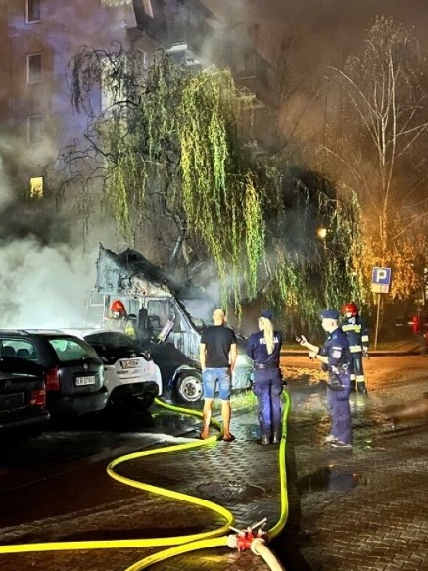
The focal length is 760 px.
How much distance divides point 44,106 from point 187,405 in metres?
17.4

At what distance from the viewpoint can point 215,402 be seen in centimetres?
1323

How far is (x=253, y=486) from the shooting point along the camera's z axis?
7476 millimetres

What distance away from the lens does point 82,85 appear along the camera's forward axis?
1775 centimetres

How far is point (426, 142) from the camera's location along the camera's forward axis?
34.1 m

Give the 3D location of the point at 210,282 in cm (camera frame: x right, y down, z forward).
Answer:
(-10, -8, 1719)

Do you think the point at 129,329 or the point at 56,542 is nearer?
the point at 56,542

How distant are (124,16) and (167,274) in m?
13.2

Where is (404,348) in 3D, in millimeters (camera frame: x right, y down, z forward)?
(6787, 2225, 28258)

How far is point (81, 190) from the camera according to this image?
19037 millimetres

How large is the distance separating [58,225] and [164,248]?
12.6 ft

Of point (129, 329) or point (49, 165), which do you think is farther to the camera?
point (49, 165)

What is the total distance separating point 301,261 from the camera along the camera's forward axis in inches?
712

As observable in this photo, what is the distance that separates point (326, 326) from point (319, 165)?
11.4 m

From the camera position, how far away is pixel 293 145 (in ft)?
63.9

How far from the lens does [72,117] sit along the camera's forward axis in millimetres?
25765

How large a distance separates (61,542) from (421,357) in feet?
69.7

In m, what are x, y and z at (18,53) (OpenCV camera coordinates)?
(-7.29, -8.67, 27.44)

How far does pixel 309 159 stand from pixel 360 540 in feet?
49.1

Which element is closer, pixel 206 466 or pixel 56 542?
pixel 56 542

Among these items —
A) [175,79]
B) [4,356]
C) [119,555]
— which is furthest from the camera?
[175,79]

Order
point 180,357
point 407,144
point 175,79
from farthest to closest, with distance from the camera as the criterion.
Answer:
point 407,144 → point 175,79 → point 180,357

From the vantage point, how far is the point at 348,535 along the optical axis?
6.00 meters
